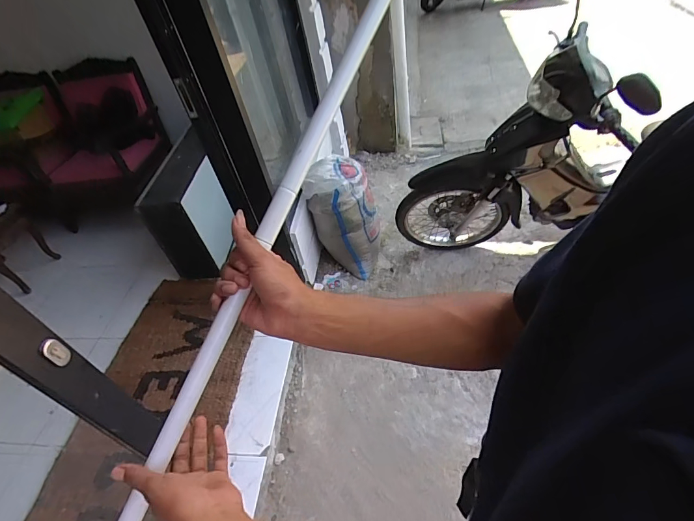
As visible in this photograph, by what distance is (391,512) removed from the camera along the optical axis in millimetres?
1273

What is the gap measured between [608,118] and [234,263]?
1236 mm

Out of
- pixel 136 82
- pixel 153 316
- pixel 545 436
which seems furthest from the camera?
pixel 136 82

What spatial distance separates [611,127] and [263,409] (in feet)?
4.931

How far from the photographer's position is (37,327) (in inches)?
27.51

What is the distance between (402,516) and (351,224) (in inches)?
45.09

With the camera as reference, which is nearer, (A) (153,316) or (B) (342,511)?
(B) (342,511)

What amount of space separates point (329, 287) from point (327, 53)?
1441 mm

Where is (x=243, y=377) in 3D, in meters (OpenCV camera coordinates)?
(-0.412, 0.467, 1.586)

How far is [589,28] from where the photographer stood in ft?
5.011

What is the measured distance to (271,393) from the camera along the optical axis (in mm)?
1554

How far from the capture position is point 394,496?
1301mm

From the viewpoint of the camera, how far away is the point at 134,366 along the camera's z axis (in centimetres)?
170.3

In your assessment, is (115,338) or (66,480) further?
(115,338)

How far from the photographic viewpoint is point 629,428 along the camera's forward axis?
20.3 cm

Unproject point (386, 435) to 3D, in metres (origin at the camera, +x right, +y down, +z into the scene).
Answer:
(0.144, 0.641, 1.454)

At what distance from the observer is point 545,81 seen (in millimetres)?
1336

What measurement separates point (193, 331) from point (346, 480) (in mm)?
928

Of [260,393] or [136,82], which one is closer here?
[260,393]

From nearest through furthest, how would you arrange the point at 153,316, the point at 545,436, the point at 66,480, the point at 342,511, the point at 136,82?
the point at 545,436, the point at 342,511, the point at 66,480, the point at 153,316, the point at 136,82

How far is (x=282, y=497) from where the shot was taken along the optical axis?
52.30 inches

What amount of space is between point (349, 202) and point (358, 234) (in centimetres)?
18.6

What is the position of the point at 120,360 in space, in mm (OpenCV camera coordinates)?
(-992, 438, 1739)
